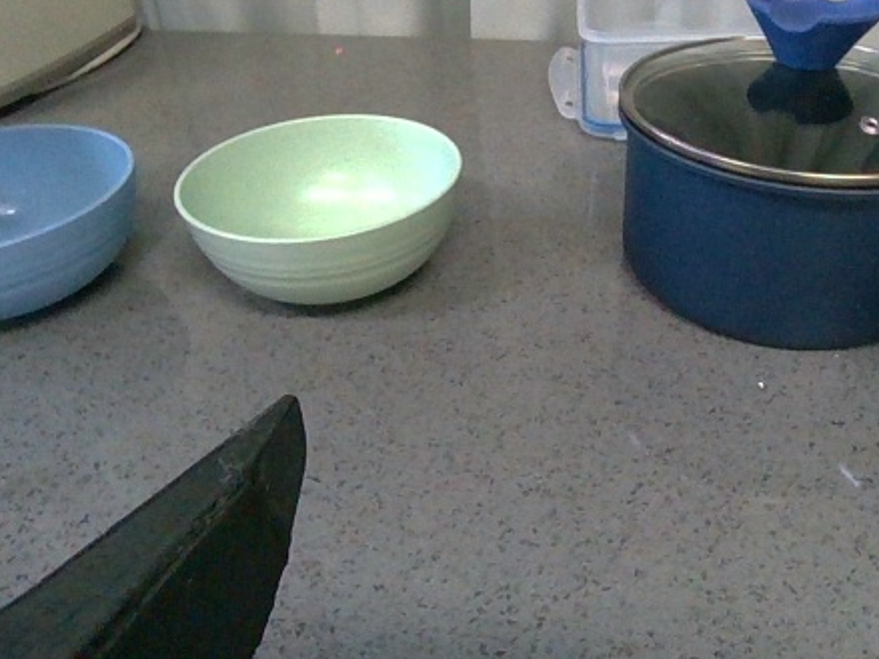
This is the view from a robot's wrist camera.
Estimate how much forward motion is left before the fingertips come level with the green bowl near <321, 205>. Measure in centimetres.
approximately 30.3 centimetres
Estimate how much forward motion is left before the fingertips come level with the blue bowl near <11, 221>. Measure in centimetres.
approximately 29.4 centimetres
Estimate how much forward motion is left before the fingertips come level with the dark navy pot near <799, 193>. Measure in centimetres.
approximately 19.2 centimetres
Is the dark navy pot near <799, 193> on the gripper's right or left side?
right
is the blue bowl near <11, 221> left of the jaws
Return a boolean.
true
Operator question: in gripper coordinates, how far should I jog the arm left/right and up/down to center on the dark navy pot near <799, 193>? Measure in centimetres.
right 8.4 centimetres, then down 6.5 centimetres
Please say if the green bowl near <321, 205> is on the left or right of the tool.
left
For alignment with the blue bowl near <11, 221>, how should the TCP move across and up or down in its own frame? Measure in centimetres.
left 29.8 centimetres, then down 13.3 centimetres
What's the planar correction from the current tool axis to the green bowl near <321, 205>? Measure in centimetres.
left 13.2 centimetres, then down 12.8 centimetres
